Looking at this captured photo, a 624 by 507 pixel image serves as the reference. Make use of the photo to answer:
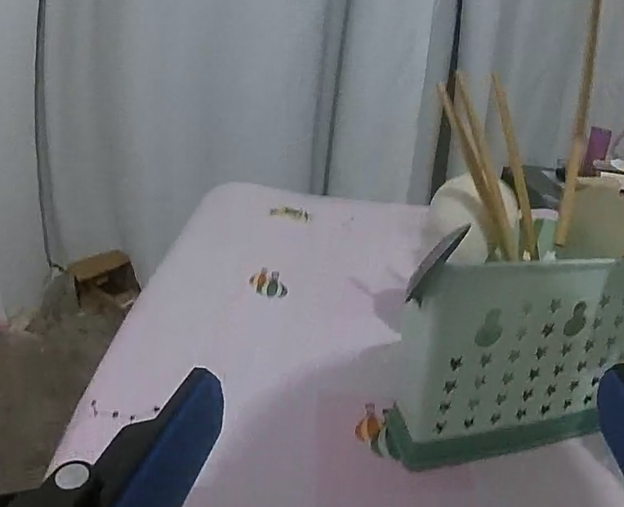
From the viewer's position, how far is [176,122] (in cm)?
116.0

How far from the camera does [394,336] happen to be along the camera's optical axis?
424 mm

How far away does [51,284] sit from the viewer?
136.8 cm

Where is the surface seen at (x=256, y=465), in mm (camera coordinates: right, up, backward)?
(-38, -128, -285)

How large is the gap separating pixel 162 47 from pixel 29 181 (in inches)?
21.02

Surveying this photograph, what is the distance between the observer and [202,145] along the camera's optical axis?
3.868 feet

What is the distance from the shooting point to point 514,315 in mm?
248

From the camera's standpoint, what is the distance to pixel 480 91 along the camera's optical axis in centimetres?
113.3

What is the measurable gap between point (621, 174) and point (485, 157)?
1210 mm

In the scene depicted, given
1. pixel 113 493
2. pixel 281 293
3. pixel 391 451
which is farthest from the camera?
pixel 281 293

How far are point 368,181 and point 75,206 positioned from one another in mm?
832

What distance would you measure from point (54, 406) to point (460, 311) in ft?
3.237

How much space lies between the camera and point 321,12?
3.492 feet

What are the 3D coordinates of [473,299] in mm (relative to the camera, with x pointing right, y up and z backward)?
(80, -23, -240)

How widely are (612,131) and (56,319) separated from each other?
1661mm

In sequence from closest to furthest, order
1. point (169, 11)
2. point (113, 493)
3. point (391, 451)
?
point (113, 493) < point (391, 451) < point (169, 11)

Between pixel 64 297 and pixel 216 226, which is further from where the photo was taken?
pixel 64 297

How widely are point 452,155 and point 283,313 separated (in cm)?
90.5

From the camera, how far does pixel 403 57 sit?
1068 millimetres

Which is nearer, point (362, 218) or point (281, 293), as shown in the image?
point (281, 293)

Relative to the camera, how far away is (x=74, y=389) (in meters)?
0.998

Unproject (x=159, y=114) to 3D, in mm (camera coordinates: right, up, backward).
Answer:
(-381, 330, -1153)

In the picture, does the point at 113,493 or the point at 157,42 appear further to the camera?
the point at 157,42
